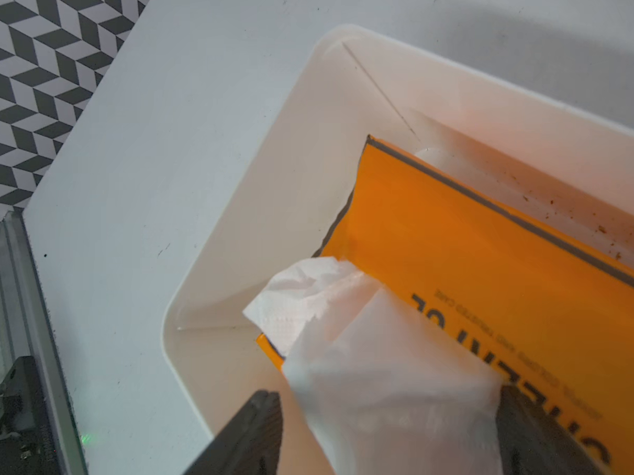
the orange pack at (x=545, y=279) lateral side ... Right
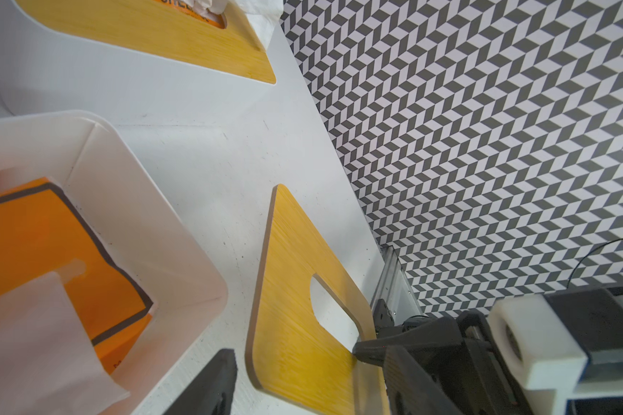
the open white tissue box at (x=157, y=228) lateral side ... Left
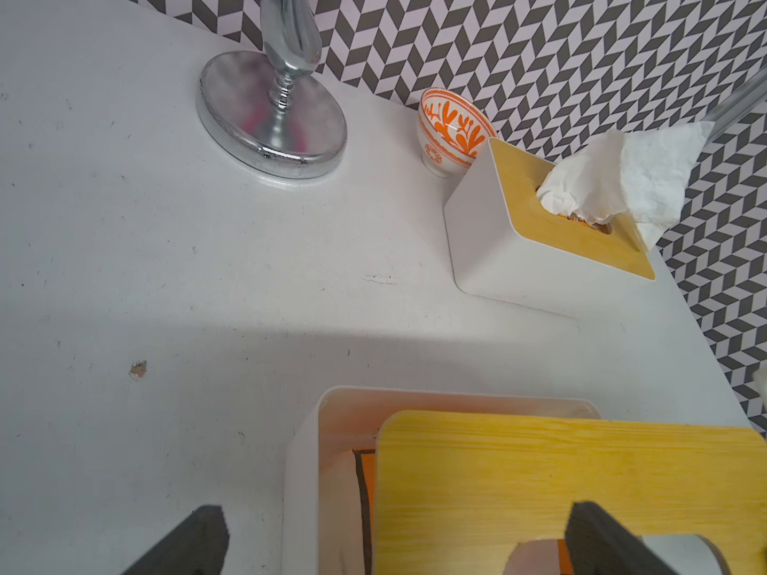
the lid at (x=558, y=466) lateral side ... Right
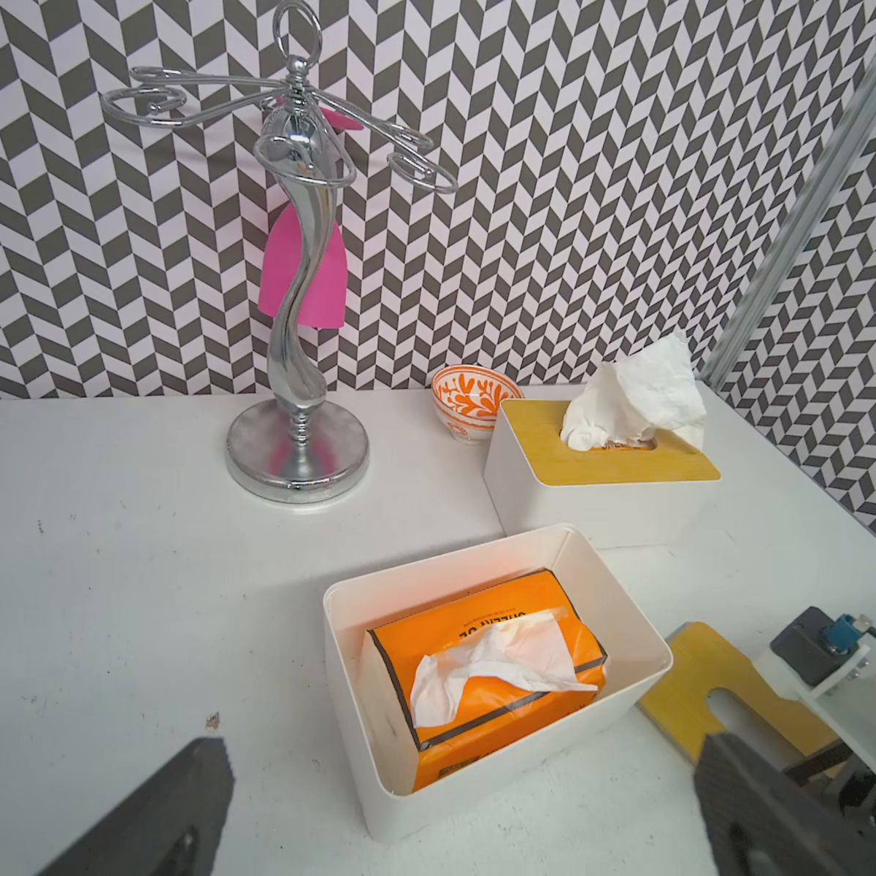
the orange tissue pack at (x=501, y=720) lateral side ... Right
